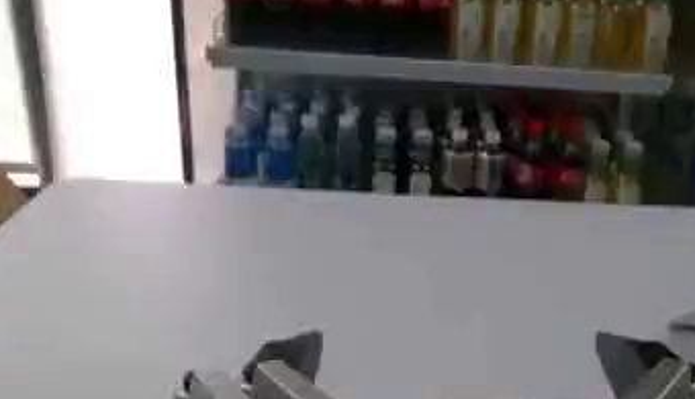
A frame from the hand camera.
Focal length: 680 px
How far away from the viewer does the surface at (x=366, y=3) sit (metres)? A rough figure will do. About 1.3 m.
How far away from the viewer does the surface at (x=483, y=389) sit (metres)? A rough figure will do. About 0.3 m.
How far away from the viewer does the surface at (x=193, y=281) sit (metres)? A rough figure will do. About 0.4 m.
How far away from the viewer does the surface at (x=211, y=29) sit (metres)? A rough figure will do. About 1.4 m.
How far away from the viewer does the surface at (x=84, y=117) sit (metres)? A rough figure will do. About 2.1 m.
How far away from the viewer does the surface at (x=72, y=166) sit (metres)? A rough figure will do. About 2.2 m.
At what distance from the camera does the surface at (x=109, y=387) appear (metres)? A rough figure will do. About 0.3 m.
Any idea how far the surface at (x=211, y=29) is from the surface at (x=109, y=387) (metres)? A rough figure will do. About 1.1 m.
